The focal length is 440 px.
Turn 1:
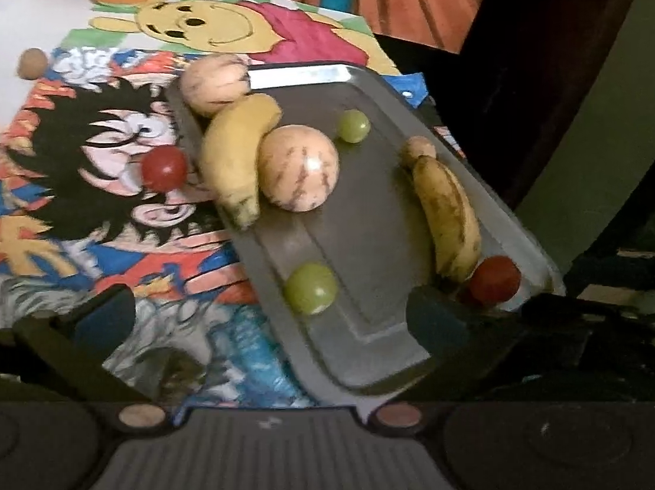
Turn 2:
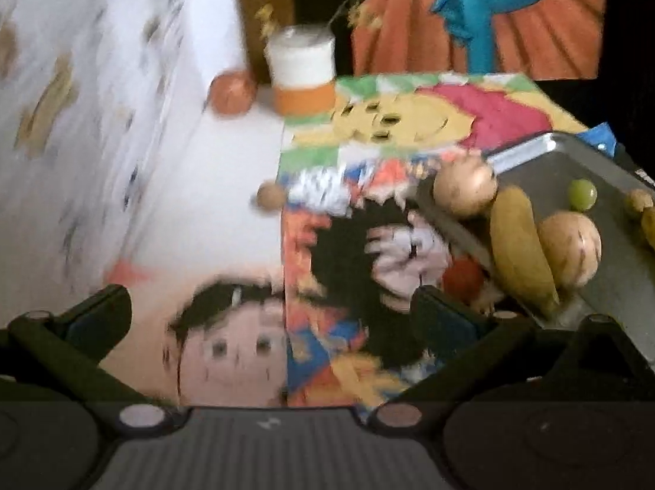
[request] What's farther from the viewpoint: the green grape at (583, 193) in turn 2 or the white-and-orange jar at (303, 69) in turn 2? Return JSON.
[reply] {"estimate": "white-and-orange jar"}
